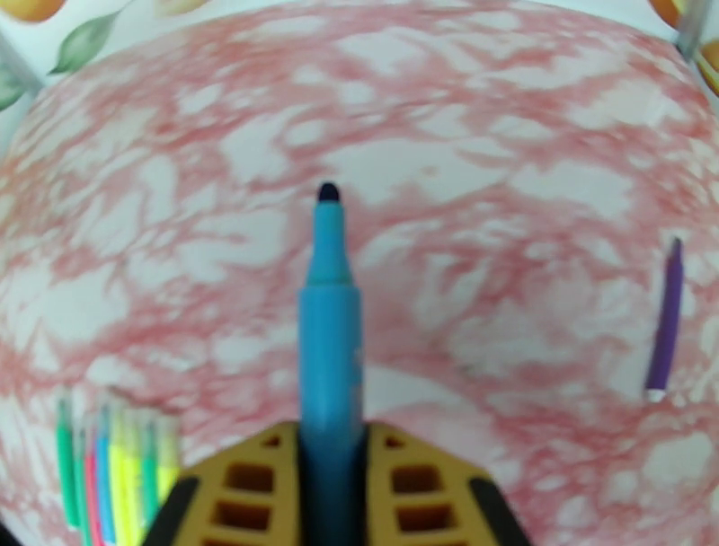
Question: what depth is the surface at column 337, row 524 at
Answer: About 66mm.

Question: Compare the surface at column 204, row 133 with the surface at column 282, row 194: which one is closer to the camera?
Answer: The surface at column 282, row 194.

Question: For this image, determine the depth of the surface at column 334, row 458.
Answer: About 72mm.

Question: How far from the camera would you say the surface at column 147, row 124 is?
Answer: About 336mm.

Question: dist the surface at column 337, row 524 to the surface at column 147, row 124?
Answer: About 390mm.

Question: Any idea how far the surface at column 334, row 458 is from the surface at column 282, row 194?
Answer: About 218mm.

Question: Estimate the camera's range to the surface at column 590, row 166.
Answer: About 230mm.

